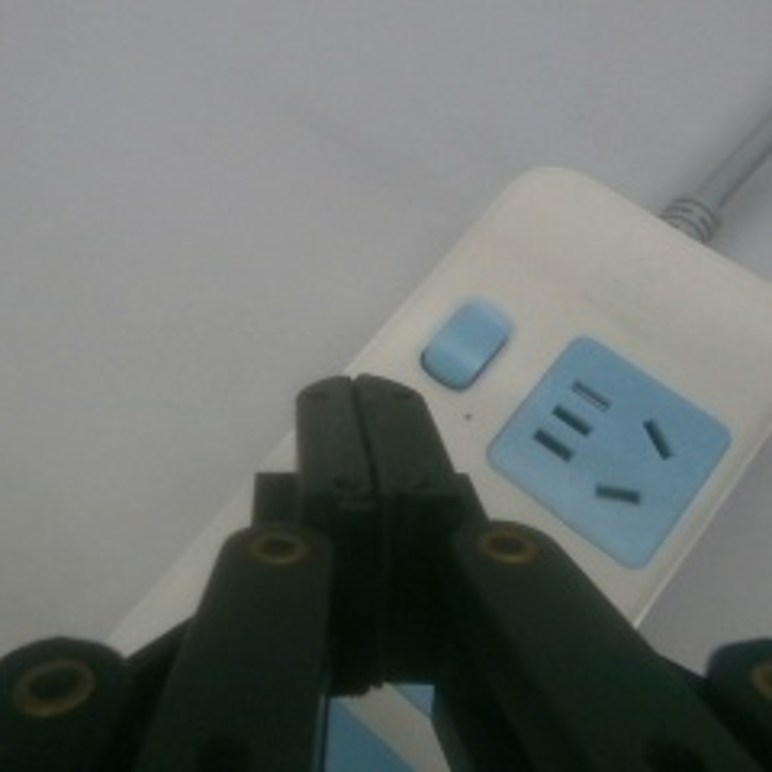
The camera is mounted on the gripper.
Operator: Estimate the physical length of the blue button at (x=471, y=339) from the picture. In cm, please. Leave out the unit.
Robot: 1.8
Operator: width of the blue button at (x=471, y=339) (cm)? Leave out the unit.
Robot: 1.1
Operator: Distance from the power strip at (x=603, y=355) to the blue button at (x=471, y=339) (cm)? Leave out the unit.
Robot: 2.6
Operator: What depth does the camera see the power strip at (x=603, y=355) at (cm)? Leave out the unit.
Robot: 13.9
